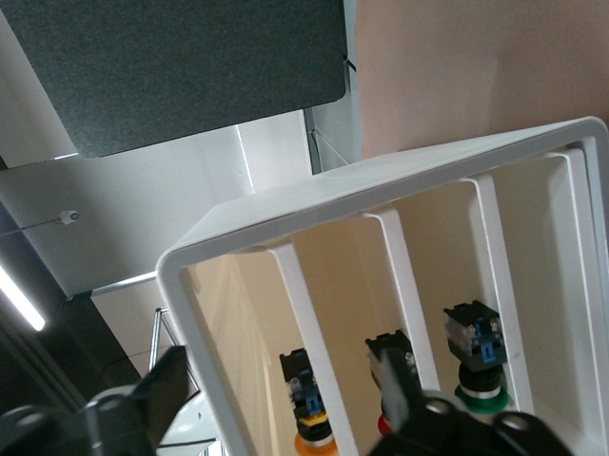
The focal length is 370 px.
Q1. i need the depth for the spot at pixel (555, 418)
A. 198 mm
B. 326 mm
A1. B

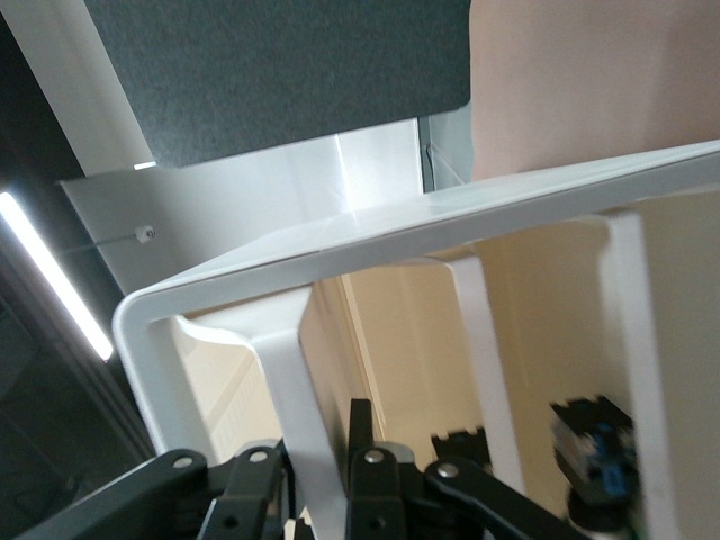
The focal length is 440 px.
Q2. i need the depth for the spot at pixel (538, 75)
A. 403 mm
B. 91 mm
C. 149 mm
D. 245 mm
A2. A

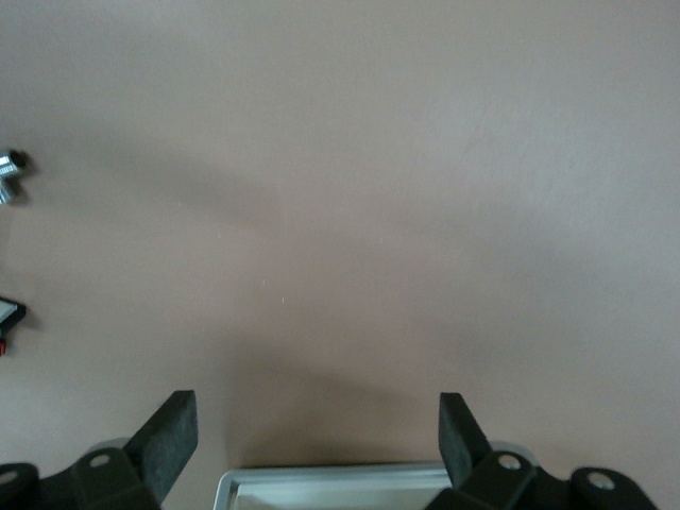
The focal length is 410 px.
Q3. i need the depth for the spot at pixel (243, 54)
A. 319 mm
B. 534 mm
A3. A

